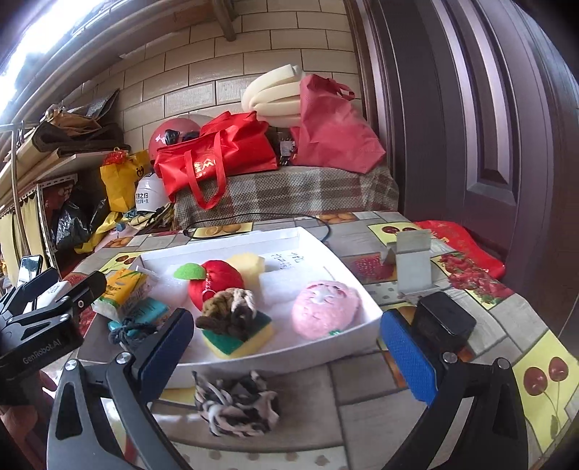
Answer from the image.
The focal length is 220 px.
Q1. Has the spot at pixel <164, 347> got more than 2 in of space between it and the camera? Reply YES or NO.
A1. YES.

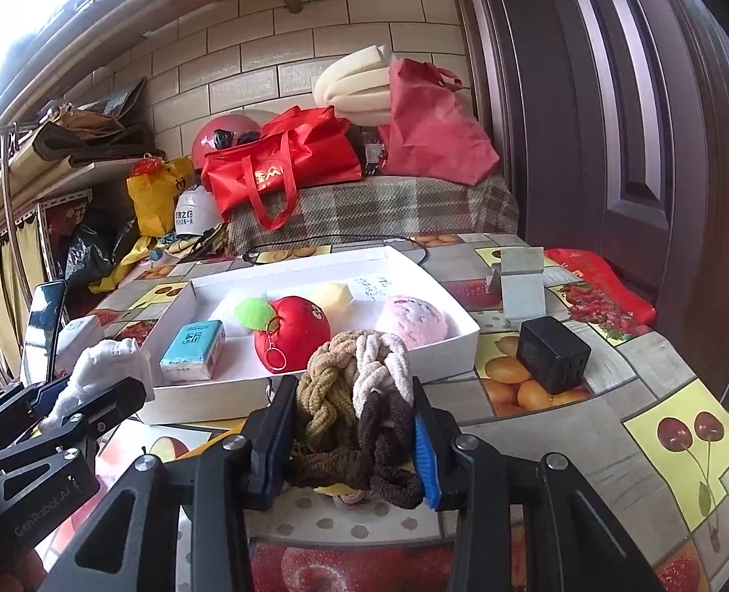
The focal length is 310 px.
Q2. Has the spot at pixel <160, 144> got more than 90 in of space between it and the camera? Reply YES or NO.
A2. NO.

